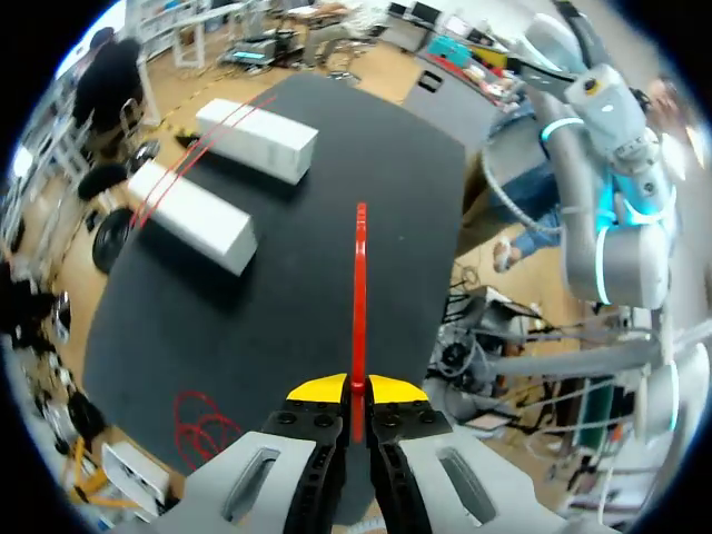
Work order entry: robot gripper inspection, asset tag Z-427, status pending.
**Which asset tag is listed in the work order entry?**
The asset tag listed is Z-427.

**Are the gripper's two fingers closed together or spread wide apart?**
The gripper's two fingers are closed together.

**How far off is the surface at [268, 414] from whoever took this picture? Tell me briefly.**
Depth: 32.6 cm.

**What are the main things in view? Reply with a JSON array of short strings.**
["gripper fingers", "red strip", "white blocks", "dark table", "thin red strands", "robot arm", "cables"]

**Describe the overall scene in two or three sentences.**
A gripper with yellow-marked fingers holds a thin red strip above a dark tabletop. Two long white blocks lie on the table with thin red strands stretched across them, and more red strands lie in a loose tangle nearby. Around the table is a cluttered workspace with cables, equipment and a robot arm with glowing blue rings.

